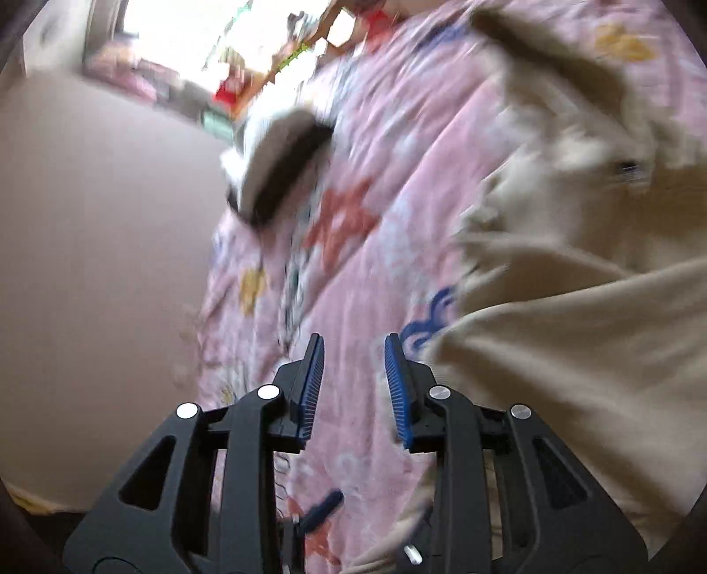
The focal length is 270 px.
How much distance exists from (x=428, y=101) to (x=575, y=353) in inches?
16.58

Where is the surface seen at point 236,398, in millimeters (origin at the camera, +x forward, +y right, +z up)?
(556, -276, -292)

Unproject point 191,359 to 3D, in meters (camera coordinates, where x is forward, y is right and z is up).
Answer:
(1.414, -0.995, -0.517)

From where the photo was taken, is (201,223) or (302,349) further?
(201,223)

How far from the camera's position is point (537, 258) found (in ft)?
0.64

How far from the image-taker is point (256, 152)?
0.54 metres

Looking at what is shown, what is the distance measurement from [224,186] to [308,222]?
1.44m

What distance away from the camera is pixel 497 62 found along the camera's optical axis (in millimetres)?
223

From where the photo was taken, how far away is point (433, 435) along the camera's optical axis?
6.6 cm

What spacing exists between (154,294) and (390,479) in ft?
5.15

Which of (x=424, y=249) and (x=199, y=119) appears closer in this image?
(x=424, y=249)

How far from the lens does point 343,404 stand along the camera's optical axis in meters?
0.35

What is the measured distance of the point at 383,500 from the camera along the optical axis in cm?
26.3

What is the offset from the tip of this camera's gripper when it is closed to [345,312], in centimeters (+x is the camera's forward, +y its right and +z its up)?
(26.6, -1.3, -1.7)

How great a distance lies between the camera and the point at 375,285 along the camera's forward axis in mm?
371

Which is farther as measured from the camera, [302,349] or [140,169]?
[140,169]

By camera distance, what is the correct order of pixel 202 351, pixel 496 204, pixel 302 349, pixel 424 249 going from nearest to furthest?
pixel 496 204
pixel 424 249
pixel 302 349
pixel 202 351

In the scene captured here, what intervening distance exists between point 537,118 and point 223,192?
5.944 ft

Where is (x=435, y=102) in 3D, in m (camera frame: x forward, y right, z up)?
(0.369, 0.134, 0.284)

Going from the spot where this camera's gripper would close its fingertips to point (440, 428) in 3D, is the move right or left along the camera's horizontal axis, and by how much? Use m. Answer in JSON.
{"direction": "right", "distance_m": 0.024}

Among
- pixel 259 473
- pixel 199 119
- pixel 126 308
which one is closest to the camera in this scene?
pixel 259 473

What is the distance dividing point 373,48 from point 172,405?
197.2 centimetres

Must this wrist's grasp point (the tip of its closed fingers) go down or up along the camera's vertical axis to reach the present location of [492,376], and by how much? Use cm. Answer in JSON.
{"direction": "down", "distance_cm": 4.7}

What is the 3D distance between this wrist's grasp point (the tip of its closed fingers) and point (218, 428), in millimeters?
76

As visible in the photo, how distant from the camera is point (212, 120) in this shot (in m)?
2.13

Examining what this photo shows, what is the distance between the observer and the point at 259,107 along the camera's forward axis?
623 millimetres

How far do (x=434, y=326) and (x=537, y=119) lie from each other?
265 mm
